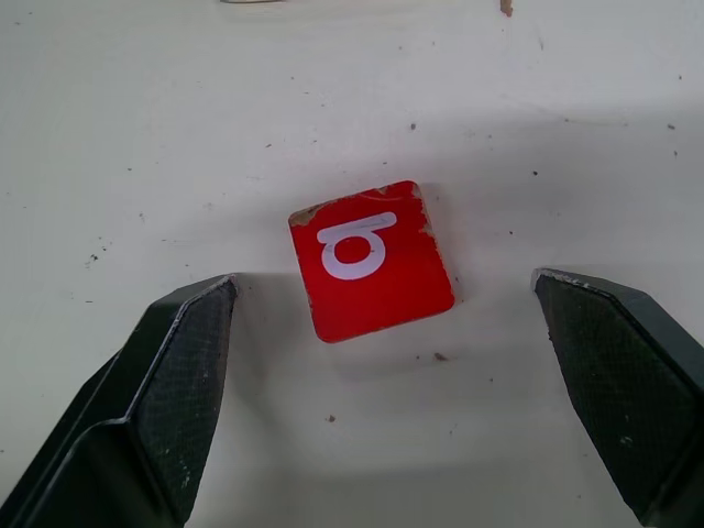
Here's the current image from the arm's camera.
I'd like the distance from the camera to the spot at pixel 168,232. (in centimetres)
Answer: It's roughly 10.9 centimetres from the lens.
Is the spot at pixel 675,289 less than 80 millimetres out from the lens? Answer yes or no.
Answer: no
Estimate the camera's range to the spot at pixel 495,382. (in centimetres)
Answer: 9.9 centimetres, roughly.
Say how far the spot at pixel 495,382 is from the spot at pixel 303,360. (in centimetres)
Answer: ~4.4 centimetres
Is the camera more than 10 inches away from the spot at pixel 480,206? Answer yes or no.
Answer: no
